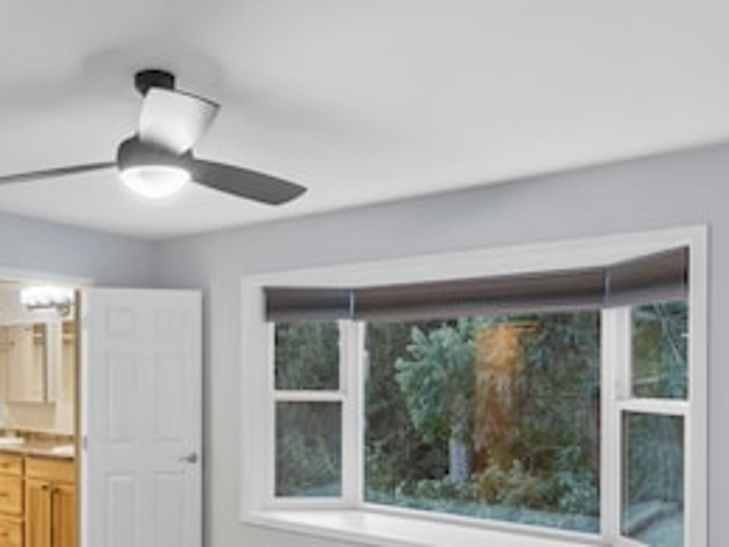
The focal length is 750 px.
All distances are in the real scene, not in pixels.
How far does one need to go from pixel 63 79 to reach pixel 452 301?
8.26 ft

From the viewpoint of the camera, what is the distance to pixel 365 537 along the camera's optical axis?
4088mm

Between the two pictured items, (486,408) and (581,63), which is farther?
(486,408)

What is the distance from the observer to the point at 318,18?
2.15m

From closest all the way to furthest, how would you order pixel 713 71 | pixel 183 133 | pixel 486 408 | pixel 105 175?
pixel 183 133, pixel 713 71, pixel 105 175, pixel 486 408

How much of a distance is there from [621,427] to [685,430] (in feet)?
1.46

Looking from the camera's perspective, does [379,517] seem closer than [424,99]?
No

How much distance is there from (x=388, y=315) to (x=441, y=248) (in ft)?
1.74

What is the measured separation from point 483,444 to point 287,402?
123 cm

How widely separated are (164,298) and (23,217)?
1.02 metres

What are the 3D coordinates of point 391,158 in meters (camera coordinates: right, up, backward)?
(0.08, 0.48, -3.51)

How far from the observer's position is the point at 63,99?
2.53 meters

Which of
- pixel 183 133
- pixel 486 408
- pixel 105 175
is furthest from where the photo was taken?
pixel 486 408

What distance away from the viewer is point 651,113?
123 inches

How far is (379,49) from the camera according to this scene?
2382 mm

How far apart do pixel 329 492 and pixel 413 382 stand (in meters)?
0.90

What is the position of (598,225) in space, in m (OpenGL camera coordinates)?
(1.01, 0.18, -3.80)

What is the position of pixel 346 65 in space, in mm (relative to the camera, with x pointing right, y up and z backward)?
(-87, 628, -2480)

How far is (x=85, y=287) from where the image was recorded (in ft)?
14.9

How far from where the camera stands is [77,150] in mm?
3079

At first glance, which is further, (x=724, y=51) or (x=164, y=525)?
(x=164, y=525)

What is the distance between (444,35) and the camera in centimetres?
233

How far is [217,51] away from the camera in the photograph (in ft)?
7.46
